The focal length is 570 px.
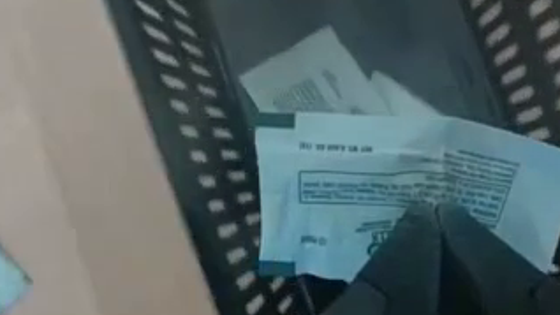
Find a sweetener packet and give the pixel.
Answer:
(405, 187)

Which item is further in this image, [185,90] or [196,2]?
[196,2]

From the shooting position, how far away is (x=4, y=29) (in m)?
0.204

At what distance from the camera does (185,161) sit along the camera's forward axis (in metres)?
0.145

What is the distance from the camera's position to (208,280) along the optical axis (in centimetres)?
13.9

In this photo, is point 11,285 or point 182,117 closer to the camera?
point 182,117

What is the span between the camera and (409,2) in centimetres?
19.1

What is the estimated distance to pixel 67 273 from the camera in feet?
0.648

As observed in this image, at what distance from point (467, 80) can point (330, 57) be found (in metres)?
0.048

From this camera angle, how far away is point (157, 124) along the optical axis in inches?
5.65

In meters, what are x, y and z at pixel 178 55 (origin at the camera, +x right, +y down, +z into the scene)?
(-0.028, -0.029, 0.167)

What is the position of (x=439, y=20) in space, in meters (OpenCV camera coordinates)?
(0.055, -0.047, 0.189)

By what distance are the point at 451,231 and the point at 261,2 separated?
0.127m

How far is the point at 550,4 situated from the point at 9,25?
0.172 meters

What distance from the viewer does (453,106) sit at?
0.188 metres

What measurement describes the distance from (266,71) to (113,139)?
55 mm

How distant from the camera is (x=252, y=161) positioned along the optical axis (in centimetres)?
19.1
